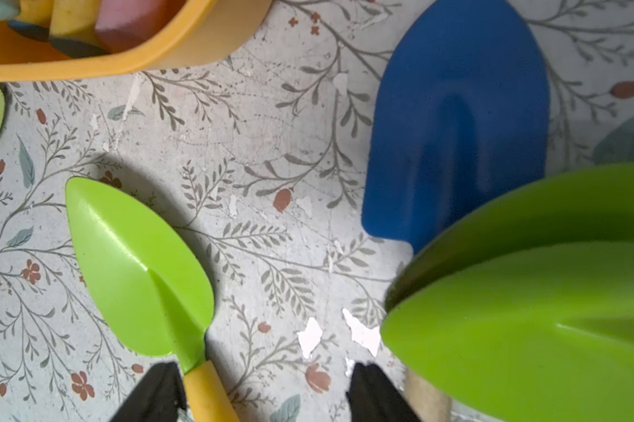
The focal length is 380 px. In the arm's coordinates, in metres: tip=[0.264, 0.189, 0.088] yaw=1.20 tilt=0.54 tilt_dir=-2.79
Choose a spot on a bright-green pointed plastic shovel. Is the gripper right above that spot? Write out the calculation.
Bright-green pointed plastic shovel: at (145, 277)
Going straight down, the gripper lands at: (336, 277)
Gap right in the image ≈ -0.104 m
Gap up in the image ≈ -0.012 m
Image right, in the arm's axes = (cos(yaw), sin(yaw)) = (cos(1.20), sin(1.20)) = (0.362, 0.932)
Image up, in the arm's axes = (-sin(yaw), cos(yaw)) = (-0.932, 0.362)
Move = gap right * image right + gap up * image up = -0.104 * (0.362, 0.932) + (-0.012) * (-0.932, 0.362) = (-0.026, -0.101) m
Target = tip + move = (0.264, 0.189) + (-0.026, -0.101) = (0.238, 0.088) m
Distance to move = sqrt((-0.026)^2 + (-0.101)^2) = 0.104 m
Lined up (within 0.02 m)? 0.104 >= 0.02, so no
